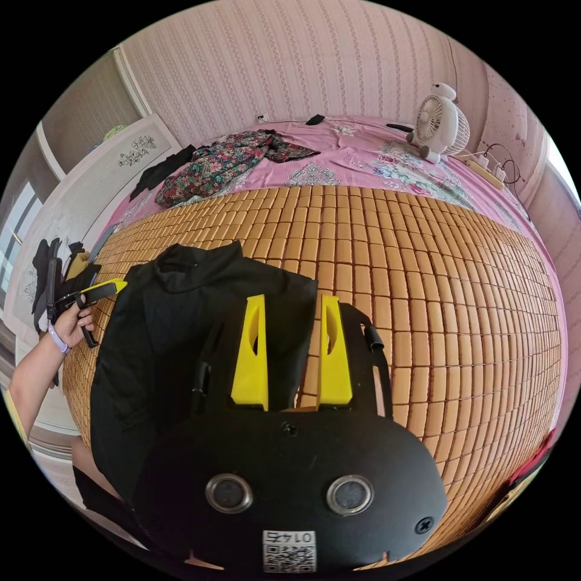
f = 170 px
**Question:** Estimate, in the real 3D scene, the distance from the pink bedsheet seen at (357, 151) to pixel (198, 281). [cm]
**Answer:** Best guess: 62.4 cm.

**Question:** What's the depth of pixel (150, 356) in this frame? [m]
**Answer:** I'd estimate 0.232 m.

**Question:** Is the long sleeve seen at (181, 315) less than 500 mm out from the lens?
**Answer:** Yes

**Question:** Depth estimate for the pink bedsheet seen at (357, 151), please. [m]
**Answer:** Estimated at 0.422 m.

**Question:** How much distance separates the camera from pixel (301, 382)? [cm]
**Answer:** Roughly 18.6 cm.

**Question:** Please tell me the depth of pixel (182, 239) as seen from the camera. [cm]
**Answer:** Somewhere near 36.1 cm.

